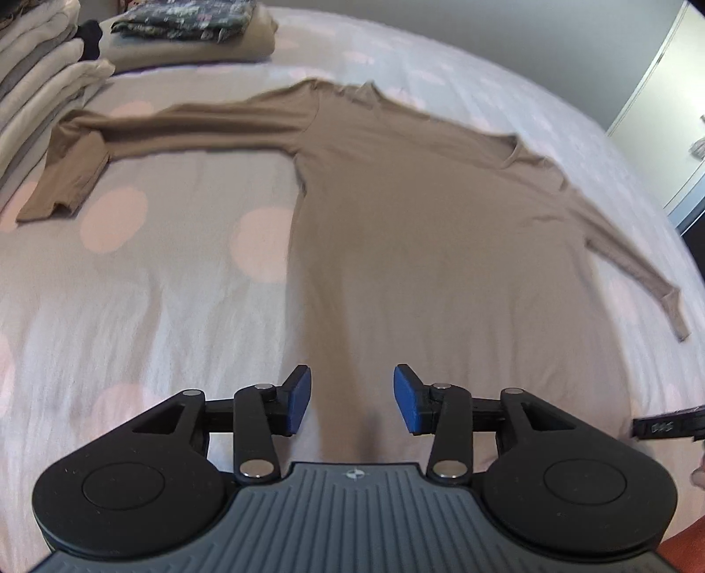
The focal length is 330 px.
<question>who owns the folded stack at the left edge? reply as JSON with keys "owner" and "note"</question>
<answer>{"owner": null, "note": "can't tell from the photo who owns the stack"}</answer>
<question>Is the distance from the camera to point (492, 231) smaller than the distance from the camera to point (403, 121)? (yes/no)</question>
<answer>Yes</answer>
<question>In this photo, does point (407, 57) lie less than 30 centimetres from the point the shot was taken from? (yes/no)</question>
<answer>No</answer>
<question>Depth to point (242, 126), please. Roughly is fine. Write numbers in words.</question>
<answer>Thirty centimetres</answer>
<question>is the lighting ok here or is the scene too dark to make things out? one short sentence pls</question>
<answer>Lighting is fine, it's bright enough to make things out clearly.</answer>
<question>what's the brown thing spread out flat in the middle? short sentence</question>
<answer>It's a long-sleeved shirt.</answer>
<question>The brown long-sleeved shirt at pixel (417, 221) and the spotted bed sheet at pixel (131, 308): which one is nearer to the camera?</question>
<answer>The spotted bed sheet</answer>
